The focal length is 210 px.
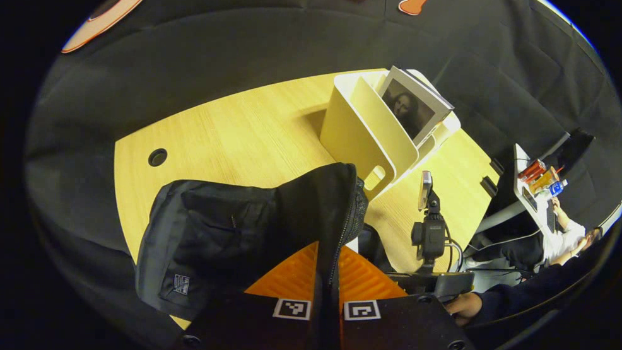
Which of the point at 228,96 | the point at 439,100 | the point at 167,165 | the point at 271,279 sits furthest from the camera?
the point at 228,96

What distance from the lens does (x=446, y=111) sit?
1.082 feet

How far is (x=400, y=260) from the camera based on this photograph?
389mm

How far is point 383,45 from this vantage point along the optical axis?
57.8 cm

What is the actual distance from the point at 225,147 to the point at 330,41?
46.8 cm

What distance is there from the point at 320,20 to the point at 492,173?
917 millimetres

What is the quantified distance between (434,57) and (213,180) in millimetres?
1209

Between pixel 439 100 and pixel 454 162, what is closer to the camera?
pixel 439 100

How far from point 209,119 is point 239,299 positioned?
0.561m

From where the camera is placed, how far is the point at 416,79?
359mm

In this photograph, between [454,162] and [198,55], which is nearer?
[198,55]

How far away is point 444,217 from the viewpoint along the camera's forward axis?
0.466m

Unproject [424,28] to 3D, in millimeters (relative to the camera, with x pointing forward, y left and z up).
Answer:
(517, -458, 688)

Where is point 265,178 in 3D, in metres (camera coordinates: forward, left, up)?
(0.447, 0.102, -0.010)

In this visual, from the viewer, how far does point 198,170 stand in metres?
0.430

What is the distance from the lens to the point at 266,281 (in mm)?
90

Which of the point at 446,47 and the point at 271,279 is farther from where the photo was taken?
the point at 446,47

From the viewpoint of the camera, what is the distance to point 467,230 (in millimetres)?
453

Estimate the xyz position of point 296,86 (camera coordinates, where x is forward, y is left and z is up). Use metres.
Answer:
(0.625, 0.055, 0.339)

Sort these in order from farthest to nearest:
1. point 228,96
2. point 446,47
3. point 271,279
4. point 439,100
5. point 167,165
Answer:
point 446,47
point 228,96
point 167,165
point 439,100
point 271,279

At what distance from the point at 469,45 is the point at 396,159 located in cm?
103.1

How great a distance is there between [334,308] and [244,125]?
20.79 inches

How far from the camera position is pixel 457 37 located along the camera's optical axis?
24.13 inches
